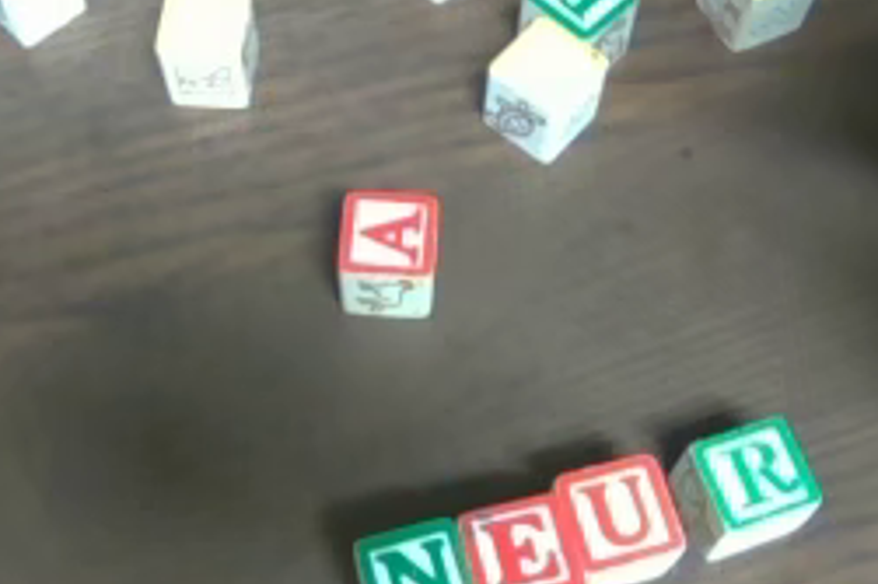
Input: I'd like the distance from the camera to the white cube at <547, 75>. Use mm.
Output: It's about 377mm away.
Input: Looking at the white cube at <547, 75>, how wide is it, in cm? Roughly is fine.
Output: My estimate is 4cm.
